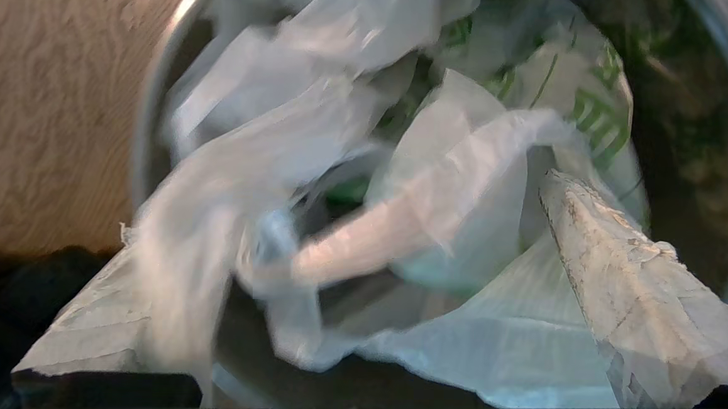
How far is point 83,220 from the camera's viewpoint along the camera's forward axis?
516mm

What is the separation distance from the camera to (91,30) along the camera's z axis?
0.44 meters

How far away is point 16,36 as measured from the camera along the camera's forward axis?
0.46 metres

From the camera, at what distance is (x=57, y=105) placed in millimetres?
474

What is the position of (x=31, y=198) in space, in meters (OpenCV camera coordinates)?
(-0.437, -0.008, 0.518)

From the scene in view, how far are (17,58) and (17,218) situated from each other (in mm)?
211

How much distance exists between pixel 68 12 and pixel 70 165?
0.18 m

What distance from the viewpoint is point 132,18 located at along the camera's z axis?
43.3cm

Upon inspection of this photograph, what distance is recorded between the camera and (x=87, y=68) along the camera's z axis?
45.6cm

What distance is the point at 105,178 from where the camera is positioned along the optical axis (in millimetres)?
494

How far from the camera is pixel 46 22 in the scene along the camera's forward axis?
0.45 m

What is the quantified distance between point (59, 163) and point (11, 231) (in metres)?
0.14

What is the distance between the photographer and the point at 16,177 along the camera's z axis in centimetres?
51.1

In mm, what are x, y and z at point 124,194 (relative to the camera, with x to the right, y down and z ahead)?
(-300, -13, 498)

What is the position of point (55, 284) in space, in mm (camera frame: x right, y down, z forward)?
(-333, 86, 424)
